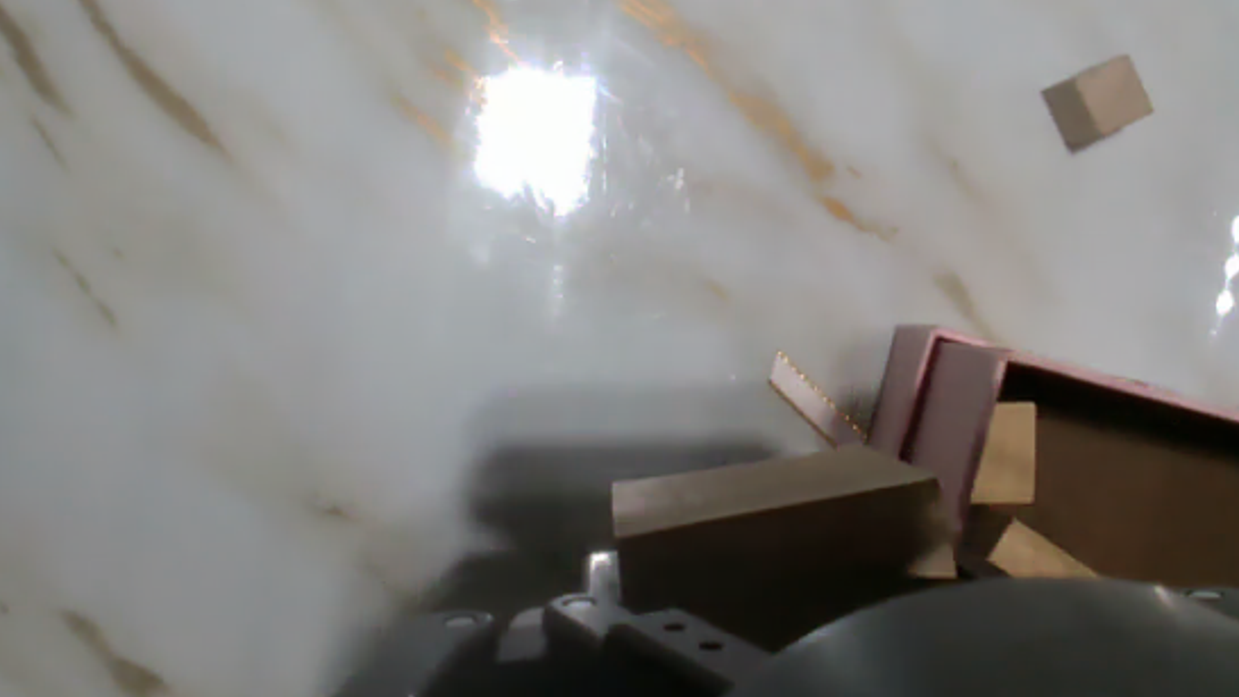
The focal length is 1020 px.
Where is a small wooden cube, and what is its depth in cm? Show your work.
Pixel: (1094, 101)
Opposite edges: (1083, 71), (1114, 132)
Apparent span = sqrt((1114 - 1083)**2 + (132 - 71)**2) = 68 px
Real span ~ 2.1 cm
Distance from the camera = focal length * real span / apparent span = 1020 * 2.1 / 68 = 31.5 cm
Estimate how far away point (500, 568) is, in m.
0.331
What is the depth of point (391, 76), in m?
0.319
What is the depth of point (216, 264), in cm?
31.9
